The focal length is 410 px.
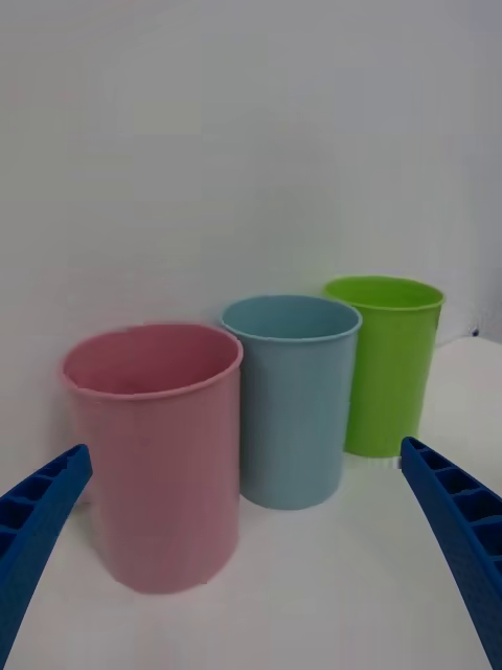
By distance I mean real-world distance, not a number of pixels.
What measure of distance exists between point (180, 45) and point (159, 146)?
0.318 feet

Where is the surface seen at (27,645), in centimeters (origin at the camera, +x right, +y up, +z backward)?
(-19.3, -26.9, -35.6)

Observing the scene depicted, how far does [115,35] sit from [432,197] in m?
0.560

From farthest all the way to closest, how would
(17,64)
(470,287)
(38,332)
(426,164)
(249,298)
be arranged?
(470,287) → (426,164) → (249,298) → (38,332) → (17,64)

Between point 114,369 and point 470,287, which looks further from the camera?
point 470,287

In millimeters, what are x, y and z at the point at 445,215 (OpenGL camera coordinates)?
(359, 224, -751)

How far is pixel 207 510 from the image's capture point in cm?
37.8

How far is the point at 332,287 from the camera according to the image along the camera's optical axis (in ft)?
2.019

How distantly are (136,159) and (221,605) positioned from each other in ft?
1.448

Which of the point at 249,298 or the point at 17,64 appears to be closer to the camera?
the point at 17,64

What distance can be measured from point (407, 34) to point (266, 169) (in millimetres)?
300

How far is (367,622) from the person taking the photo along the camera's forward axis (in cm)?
36.5

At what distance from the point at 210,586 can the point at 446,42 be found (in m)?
0.794

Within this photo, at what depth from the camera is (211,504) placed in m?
0.379

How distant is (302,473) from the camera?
47.3cm

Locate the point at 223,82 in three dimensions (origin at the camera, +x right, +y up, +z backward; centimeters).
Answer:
(-2.8, 27.4, -43.9)

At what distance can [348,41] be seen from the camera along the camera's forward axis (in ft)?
1.686

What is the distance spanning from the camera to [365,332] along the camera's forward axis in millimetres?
509

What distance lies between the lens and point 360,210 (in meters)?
0.618

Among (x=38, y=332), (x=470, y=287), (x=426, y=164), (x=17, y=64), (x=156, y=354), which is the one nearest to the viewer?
(x=17, y=64)

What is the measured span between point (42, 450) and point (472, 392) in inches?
27.36

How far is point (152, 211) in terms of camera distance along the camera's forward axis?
0.437 metres

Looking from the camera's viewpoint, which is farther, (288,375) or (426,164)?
(426,164)
